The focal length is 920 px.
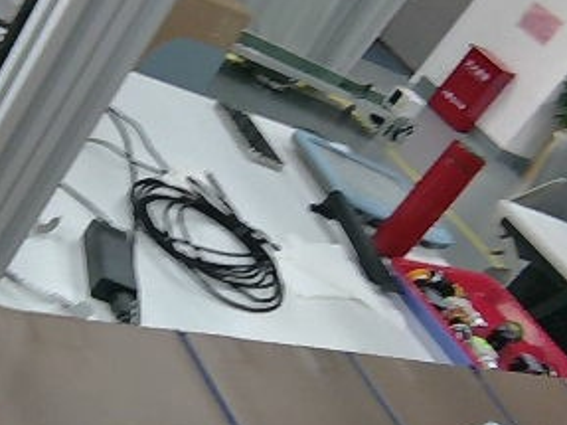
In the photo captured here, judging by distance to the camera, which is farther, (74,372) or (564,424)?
(564,424)

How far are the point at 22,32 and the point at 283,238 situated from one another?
80.5 centimetres

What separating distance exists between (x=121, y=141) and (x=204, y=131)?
23.9 centimetres

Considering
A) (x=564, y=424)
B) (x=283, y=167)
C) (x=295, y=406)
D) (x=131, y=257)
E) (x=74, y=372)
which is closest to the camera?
(x=74, y=372)

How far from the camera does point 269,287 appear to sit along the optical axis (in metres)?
1.154

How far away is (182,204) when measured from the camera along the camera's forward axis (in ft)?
3.860

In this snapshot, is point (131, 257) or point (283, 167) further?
point (283, 167)

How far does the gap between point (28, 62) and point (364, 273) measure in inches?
36.50

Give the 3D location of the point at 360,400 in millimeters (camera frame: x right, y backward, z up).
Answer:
(76, -914, -186)

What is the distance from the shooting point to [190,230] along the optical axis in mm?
1144

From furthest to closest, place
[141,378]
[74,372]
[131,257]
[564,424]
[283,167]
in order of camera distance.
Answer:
[283,167] → [564,424] → [131,257] → [141,378] → [74,372]

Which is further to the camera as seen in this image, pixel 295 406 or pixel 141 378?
pixel 295 406

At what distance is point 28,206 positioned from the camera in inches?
22.87

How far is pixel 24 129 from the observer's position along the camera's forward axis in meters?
0.534

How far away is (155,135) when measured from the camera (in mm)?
1311

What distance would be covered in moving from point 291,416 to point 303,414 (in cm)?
1.8

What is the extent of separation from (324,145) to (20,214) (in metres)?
1.126

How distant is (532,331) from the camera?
5.069ft

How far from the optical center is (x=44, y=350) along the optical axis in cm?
67.1

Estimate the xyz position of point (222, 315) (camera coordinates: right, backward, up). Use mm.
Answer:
(-69, -1032, -116)

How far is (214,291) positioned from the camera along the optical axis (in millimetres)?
1063

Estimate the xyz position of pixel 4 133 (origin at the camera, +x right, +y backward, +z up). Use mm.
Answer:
(-163, -527, 46)

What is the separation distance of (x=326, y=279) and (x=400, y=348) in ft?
0.444
